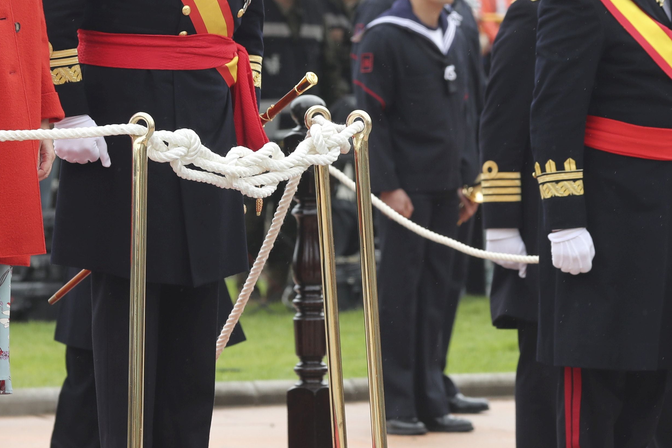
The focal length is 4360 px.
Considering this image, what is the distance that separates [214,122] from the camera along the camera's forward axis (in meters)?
11.5

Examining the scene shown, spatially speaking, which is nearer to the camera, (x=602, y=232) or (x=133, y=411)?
(x=133, y=411)

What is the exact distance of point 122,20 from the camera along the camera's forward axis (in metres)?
11.5

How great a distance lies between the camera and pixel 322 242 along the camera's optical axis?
471 inches

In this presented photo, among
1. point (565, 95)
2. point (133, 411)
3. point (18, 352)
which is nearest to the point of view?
point (133, 411)

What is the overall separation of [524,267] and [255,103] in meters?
3.45

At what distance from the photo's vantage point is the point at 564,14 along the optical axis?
13.1m

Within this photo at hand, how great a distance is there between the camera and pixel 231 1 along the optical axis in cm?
1165

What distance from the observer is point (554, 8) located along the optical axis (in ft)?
43.2

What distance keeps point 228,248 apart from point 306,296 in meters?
2.04

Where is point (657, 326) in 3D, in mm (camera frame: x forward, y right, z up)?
(12952, 954, -305)

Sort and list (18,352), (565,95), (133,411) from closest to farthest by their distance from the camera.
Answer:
(133,411) < (565,95) < (18,352)

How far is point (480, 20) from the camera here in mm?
30438

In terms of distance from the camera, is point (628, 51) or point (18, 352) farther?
point (18, 352)

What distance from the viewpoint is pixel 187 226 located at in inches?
443

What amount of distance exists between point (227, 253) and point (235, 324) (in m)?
1.32

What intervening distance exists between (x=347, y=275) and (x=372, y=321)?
13693 millimetres

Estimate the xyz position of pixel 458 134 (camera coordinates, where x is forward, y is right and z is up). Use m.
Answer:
(19.40, 0.55, 0.40)

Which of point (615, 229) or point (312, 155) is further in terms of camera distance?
point (615, 229)

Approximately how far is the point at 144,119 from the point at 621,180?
2941 millimetres

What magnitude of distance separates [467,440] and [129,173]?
7554mm

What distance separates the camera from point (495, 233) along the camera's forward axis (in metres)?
14.7

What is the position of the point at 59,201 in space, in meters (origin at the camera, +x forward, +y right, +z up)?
(11.50, -0.73, 0.06)
